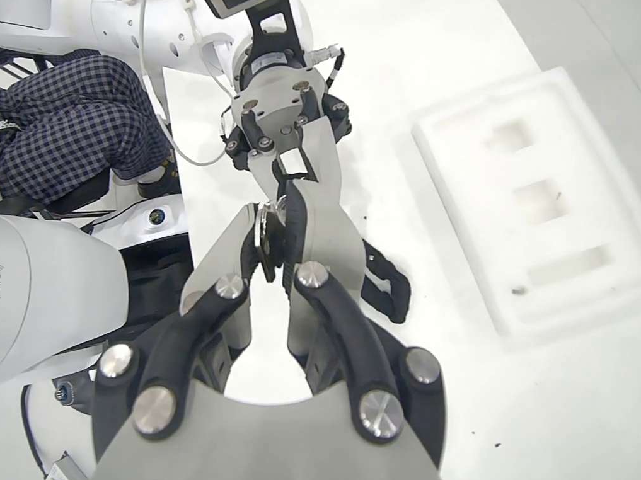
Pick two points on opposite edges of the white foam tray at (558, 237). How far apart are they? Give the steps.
Physical size ≈ 31.3 cm
Edges: (492, 85), (592, 317)
Apparent size = sqrt((592 - 492)^2 + (317 - 85)^2) = 253 px
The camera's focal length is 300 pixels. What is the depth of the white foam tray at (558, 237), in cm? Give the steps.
Distance = focal length * physical size / apparent size = 300 * 31.3 / 253 = 37.1 cm
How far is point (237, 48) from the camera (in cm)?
27.7
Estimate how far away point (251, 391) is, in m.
0.45
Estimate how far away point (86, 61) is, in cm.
81.0
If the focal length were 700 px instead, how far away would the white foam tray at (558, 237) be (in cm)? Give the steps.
Distance = focal length * physical size / apparent size = 700 * 31.3 / 253 = 86.6 cm
